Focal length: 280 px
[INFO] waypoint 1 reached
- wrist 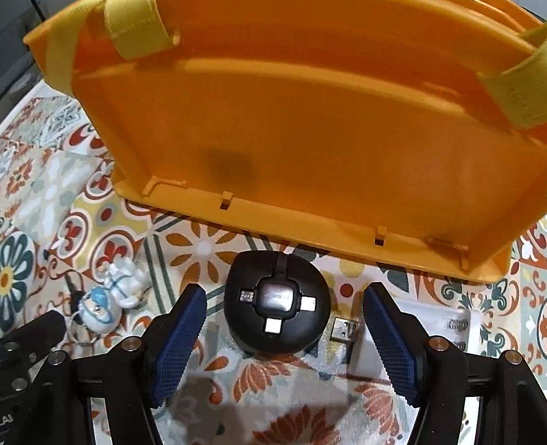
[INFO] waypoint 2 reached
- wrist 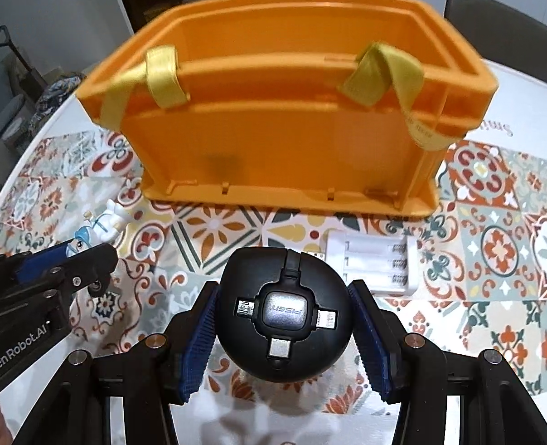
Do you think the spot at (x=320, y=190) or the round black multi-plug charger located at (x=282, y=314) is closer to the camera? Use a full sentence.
In this photo, of the spot at (x=320, y=190) and the round black multi-plug charger located at (x=282, y=314), the one closer to the camera is the round black multi-plug charger located at (x=282, y=314).
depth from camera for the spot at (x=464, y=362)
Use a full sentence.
The z-distance from the camera to the spot at (x=464, y=362) is 0.064 m.
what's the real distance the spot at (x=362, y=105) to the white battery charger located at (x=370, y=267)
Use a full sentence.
The direct distance between the spot at (x=362, y=105) and the white battery charger located at (x=370, y=267) works out to 0.125 m.
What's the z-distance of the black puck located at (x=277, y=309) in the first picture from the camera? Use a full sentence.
The black puck located at (x=277, y=309) in the first picture lies at roughly 0.128 m from the camera.
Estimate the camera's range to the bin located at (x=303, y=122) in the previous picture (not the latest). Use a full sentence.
The estimated depth of the bin located at (x=303, y=122) in the previous picture (not the latest) from the camera is 0.095 m.
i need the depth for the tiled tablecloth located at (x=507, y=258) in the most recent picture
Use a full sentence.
The distance from the camera to the tiled tablecloth located at (x=507, y=258) in the most recent picture is 0.196 m.
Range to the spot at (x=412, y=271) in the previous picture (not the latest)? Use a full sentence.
The picture puts the spot at (x=412, y=271) in the previous picture (not the latest) at a depth of 0.159 m.
